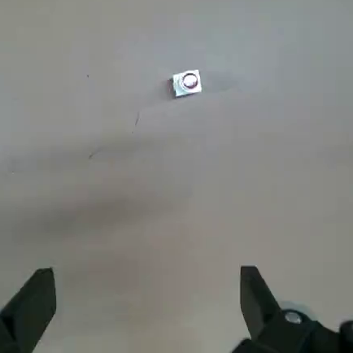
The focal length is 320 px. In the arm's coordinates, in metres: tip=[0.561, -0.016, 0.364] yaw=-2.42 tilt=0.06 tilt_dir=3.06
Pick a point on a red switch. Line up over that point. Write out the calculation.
Red switch: at (187, 83)
Where the gripper would land: (153, 157)
Offset right in the picture ≈ 0.050 m
Offset up in the picture ≈ 0.113 m
Picture right, in the arm's axes = (cos(yaw), sin(yaw)) = (cos(-2.42), sin(-2.42)) = (-0.751, -0.661)
Picture up, in the arm's axes = (-sin(yaw), cos(yaw)) = (0.661, -0.751)
Move = offset right * picture right + offset up * picture up = 0.050 * (-0.751, -0.661) + 0.113 * (0.661, -0.751) = (0.037, -0.118) m
Goal = tip + move = (0.561, -0.016) + (0.037, -0.118) = (0.598, -0.134) m
Distance to move = sqrt(0.037^2 + (-0.118)^2) = 0.124 m
Lined up before moving (within 0.02 m)? 0.124 >= 0.02, so no
